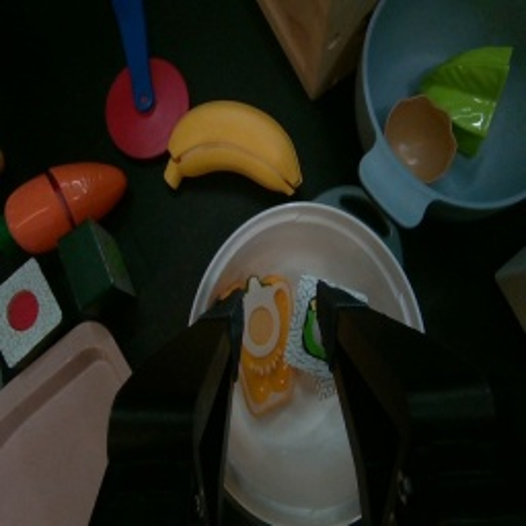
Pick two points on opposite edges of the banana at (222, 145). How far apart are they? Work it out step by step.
Actual size ≈ 8.5 cm
Opposite edges: (168, 142), (294, 149)
Apparent size = √((294 − 168)² + (149 − 142)²) = 126 px
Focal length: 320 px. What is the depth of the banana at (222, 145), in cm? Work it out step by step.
Depth = focal length × actual size ÷ apparent size = 320 × 8.5 ÷ 126 = 21.6 cm
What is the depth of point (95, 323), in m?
0.210
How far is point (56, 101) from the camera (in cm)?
24.7
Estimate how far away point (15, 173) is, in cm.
23.8
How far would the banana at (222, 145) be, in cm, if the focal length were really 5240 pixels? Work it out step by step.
Depth = focal length × actual size ÷ apparent size = 5240 × 8.5 ÷ 126 = 353.5 cm
